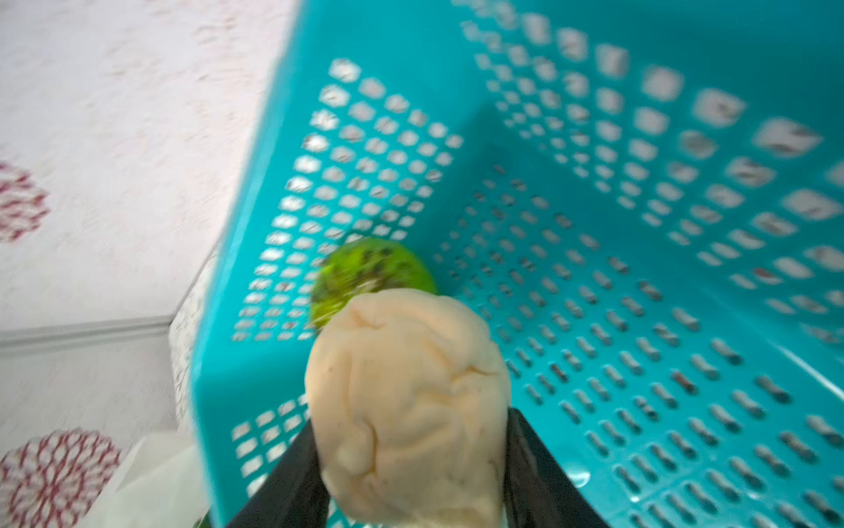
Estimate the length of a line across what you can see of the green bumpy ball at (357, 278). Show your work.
Physical span ≈ 6.1 cm
Edges: (311, 292), (419, 260)
Apparent span = √((419 - 311)² + (292 - 260)²) = 113 px
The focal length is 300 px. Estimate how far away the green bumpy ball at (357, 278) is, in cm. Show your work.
Distance from the camera = focal length · physical span / apparent span = 300 · 6.1 / 113 = 16.2 cm
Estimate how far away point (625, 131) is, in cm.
9.4
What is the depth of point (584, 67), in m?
0.09
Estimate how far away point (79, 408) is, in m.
0.56
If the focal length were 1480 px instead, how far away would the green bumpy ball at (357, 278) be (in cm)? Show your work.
Distance from the camera = focal length · physical span / apparent span = 1480 · 6.1 / 113 = 79.9 cm
